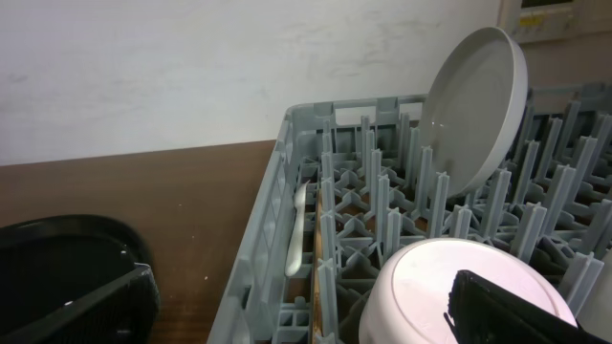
The off-center distance of the grey rack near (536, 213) from the gripper centerline is 17.5 centimeters to the right.
Depth-wise, along the approach, the grey rack lies in front of the fingers by 12.7 centimeters.
